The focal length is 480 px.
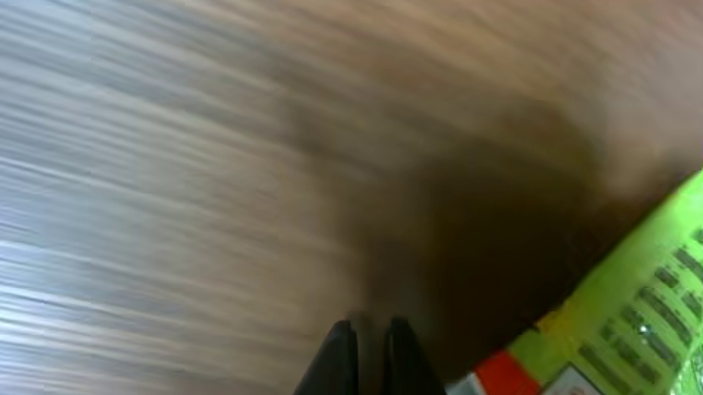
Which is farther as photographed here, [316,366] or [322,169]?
[322,169]

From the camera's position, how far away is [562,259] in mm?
113

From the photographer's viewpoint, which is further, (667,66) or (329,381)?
(667,66)

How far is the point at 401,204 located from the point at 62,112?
0.216 ft

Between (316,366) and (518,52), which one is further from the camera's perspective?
(518,52)

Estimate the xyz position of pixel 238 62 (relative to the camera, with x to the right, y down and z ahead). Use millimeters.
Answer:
(-21, -25, 88)

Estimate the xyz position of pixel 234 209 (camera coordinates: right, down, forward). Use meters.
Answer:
(-0.023, 0.002, 0.096)

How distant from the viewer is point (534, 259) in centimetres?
11.2

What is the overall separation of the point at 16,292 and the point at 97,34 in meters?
0.051

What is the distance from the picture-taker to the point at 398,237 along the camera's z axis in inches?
4.08

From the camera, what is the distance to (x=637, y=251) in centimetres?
8.6

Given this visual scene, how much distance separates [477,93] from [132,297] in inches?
3.19

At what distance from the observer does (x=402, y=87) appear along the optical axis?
9.5 centimetres

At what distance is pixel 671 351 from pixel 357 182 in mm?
65

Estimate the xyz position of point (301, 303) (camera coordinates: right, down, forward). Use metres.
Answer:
(-0.011, 0.023, 0.104)

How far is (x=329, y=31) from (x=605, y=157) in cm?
7.0

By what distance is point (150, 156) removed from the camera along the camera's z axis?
0.090 meters

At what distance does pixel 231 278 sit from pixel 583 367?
2.70 inches

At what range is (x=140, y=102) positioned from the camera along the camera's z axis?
0.286 ft

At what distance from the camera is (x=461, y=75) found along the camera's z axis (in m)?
0.096

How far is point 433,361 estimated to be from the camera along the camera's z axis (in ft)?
0.377
